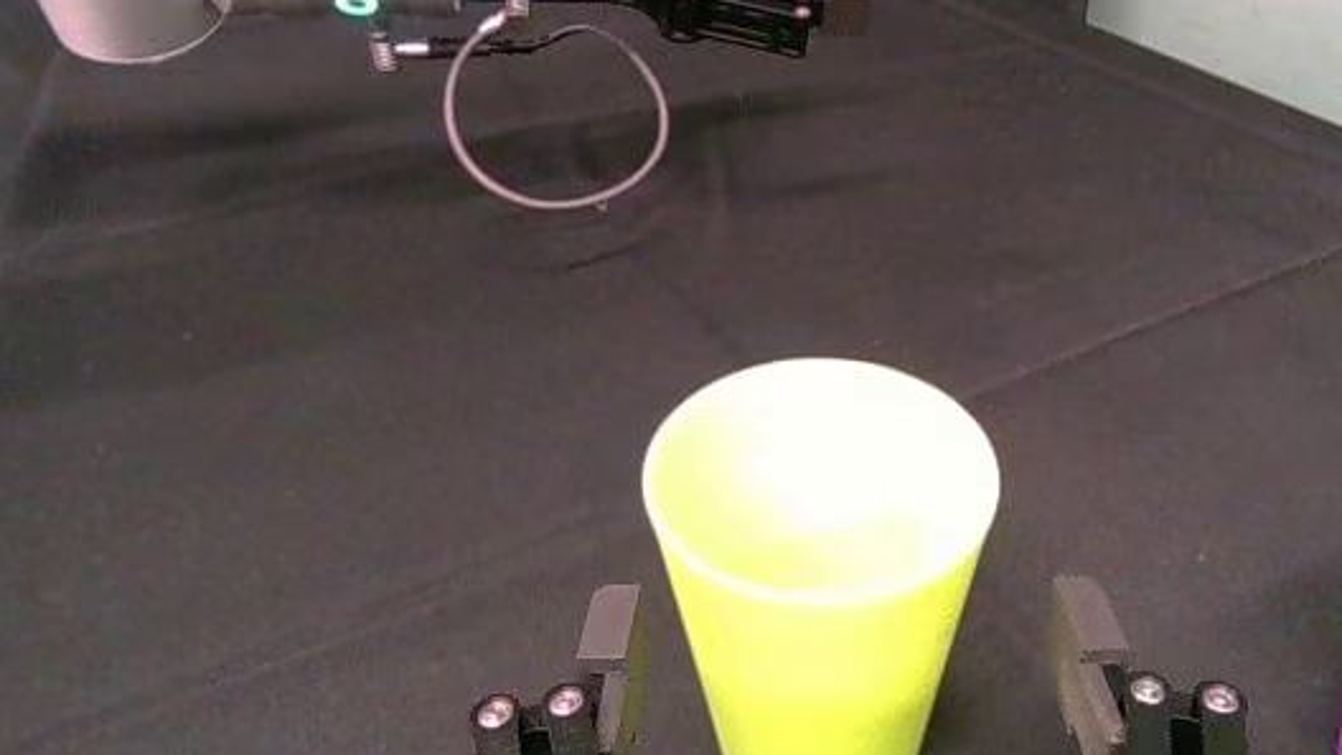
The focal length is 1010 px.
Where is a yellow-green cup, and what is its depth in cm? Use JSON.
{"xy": [819, 494], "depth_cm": 21.5}
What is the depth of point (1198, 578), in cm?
26.3
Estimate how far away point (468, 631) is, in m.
0.252
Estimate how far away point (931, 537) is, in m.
0.198
